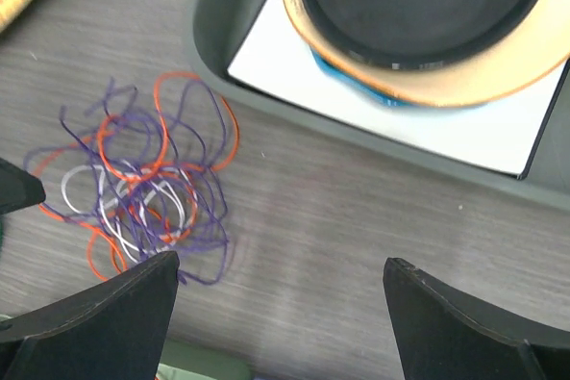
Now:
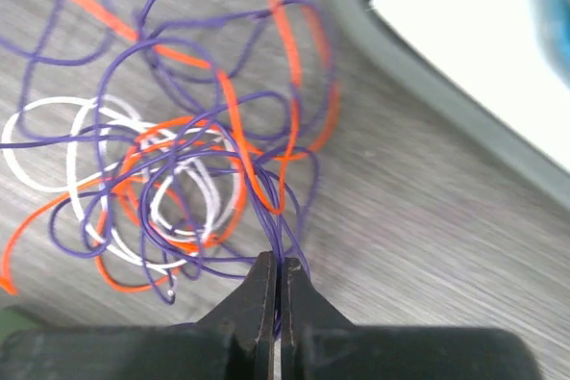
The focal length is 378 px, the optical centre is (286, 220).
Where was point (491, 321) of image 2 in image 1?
[364, 236]
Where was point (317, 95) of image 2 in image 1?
[224, 130]
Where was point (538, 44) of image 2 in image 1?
[319, 69]
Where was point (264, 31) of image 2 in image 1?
[188, 104]
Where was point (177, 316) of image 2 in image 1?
hidden
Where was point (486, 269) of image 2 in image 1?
[352, 204]
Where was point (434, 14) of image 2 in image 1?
[261, 69]
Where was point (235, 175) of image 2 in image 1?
[186, 188]
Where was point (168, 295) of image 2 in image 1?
hidden
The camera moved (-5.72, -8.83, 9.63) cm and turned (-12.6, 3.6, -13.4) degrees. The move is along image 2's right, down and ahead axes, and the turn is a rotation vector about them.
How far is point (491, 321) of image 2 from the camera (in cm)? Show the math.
Match in image 1: (364, 236)
Lens distortion: small
Corrected for the turn = (364, 236) rotated by (12.6, -3.6, 13.4) degrees = (344, 168)
Disparity in y = 168 - 321 = -153 px
Pixels from centre = 168 - 220 = -52 px
Depth = (focal length · move down - pixels from centre · move ahead) / disparity = (378 · (-8.83) - (-52) · 9.63) / (-153) = (-3337.74 - (-500.76)) / (-153) = -2836.98 / (-153) = 18.5 cm
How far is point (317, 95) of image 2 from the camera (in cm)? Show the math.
Match in image 1: (224, 130)
Lens distortion: small
Corrected for the turn = (224, 130) rotated by (12.6, -3.6, 13.4) degrees = (228, 18)
Disparity in x = 228 - 317 = -89 px
Pixels from centre = 228 - 286 = -58 px
Depth = (focal length · move right - pixels from centre · move ahead) / disparity = (378 · (-5.72) - (-58) · 9.63) / (-89) = (-2162.16 - (-558.54)) / (-89) = -1603.62 / (-89) = 18.0 cm
